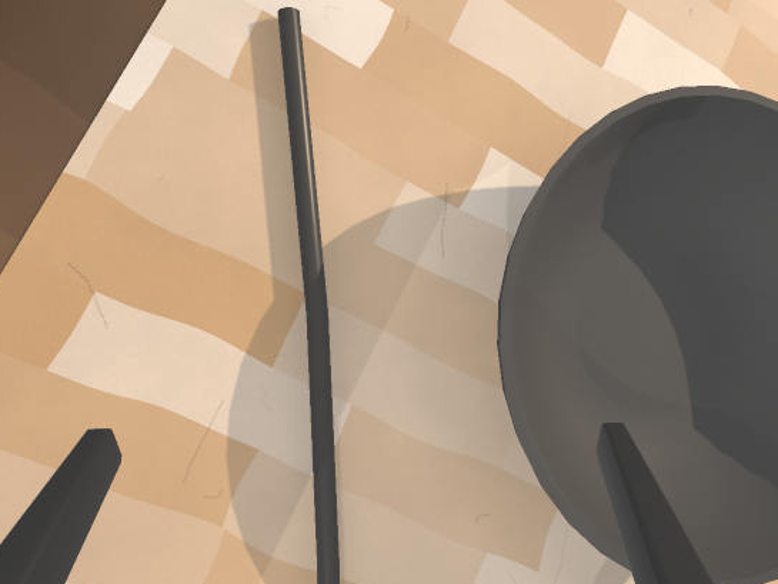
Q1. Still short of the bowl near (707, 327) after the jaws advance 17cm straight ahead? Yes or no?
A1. No

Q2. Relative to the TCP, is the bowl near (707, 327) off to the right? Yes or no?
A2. Yes

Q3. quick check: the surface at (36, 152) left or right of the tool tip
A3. left

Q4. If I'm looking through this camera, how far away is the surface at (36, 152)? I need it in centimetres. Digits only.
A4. 17.9

